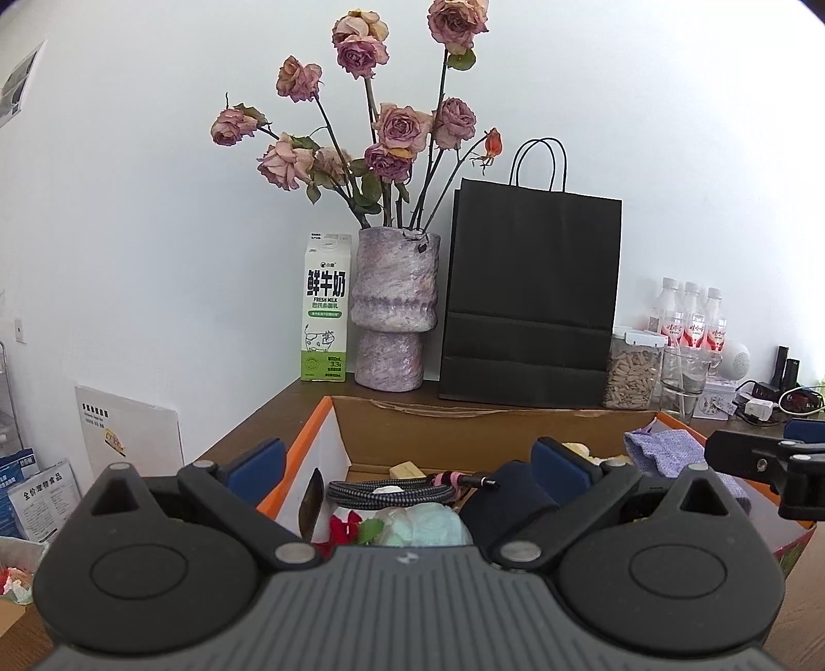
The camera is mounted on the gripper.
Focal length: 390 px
Prompt: Is the cardboard box at 325,313 skinnier than 0.1 m?
Response: yes

Prompt: For a robot that picked up the black paper bag at 534,259, which way would it carry it to reach the cardboard box at 325,313, left or right in the frame?
Response: left

